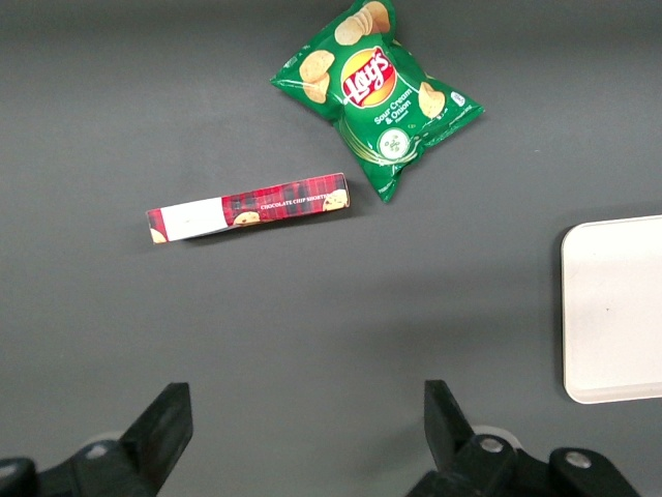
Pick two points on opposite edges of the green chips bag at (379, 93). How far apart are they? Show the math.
Actual size ~ 18.8 cm
Edge pixels: (320, 31), (429, 146)
Size in pixels = sqrt((429 - 320)**2 + (146 - 31)**2) = 158 px
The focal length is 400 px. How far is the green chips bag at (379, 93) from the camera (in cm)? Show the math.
Depth = focal length * actual size / size in pixels = 400 * 18.8 / 158 = 47.6 cm
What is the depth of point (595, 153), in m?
0.54
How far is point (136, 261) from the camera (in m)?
0.56
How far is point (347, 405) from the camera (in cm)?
59.0
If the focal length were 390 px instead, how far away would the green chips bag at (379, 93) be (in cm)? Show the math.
Depth = focal length * actual size / size in pixels = 390 * 18.8 / 158 = 46.4 cm
